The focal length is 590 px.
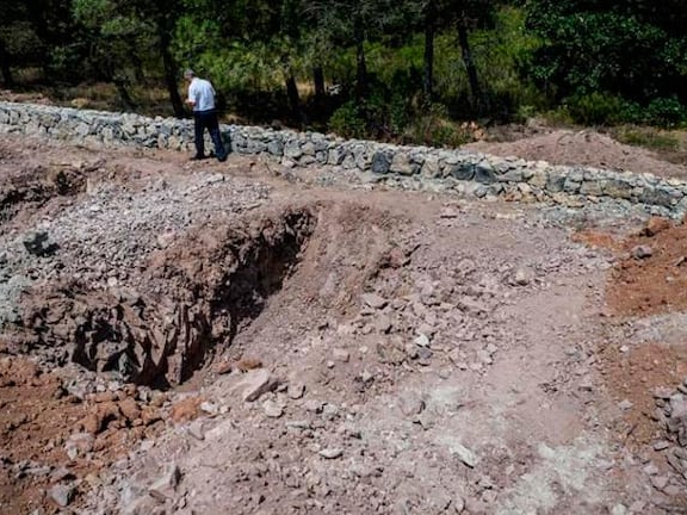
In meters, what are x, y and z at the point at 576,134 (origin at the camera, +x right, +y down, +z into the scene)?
(5.23, -2.77, 12.97)

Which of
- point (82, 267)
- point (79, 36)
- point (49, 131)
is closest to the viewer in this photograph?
point (82, 267)

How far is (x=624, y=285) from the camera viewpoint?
7.62 meters

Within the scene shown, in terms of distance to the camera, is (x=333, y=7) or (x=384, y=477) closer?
(x=384, y=477)

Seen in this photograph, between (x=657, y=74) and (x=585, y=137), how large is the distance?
7.15 meters

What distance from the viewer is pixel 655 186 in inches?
354

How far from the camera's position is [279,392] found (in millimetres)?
6665

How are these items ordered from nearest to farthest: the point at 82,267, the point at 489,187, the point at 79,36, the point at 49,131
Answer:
1. the point at 82,267
2. the point at 489,187
3. the point at 49,131
4. the point at 79,36

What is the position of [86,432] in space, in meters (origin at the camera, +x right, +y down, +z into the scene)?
(-2.49, 1.69, 5.77)

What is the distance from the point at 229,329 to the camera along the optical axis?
8.65m

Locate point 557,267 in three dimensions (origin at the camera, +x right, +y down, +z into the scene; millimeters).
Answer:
(3031, 143, 8199)

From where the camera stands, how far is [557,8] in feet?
60.2

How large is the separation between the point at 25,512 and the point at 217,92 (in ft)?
49.1

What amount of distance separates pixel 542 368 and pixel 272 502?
3.47 meters

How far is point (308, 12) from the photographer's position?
1377 cm

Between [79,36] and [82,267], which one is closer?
[82,267]

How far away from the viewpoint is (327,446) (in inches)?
232

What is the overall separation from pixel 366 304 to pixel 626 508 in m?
4.15

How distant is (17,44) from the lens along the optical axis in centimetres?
2001

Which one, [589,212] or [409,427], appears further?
[589,212]

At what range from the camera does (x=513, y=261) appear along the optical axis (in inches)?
328

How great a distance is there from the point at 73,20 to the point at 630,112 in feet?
56.0

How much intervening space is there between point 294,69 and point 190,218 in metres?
6.52
